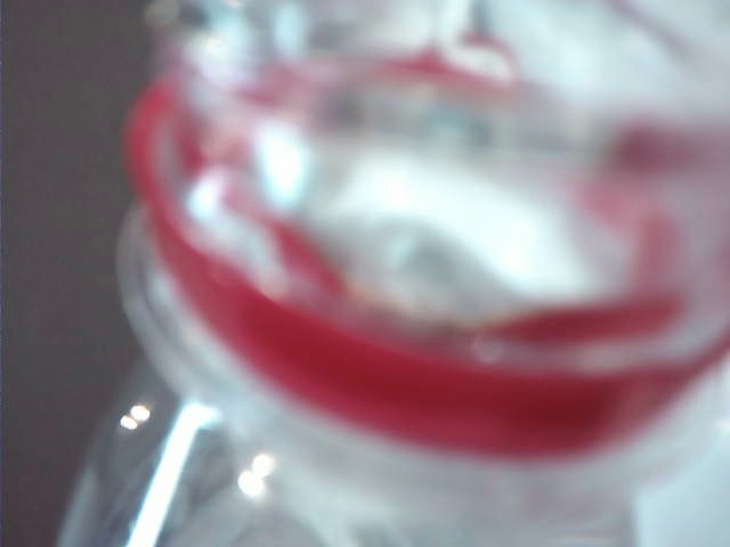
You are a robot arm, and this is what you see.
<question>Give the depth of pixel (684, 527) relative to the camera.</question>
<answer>Approximately 172 millimetres.</answer>
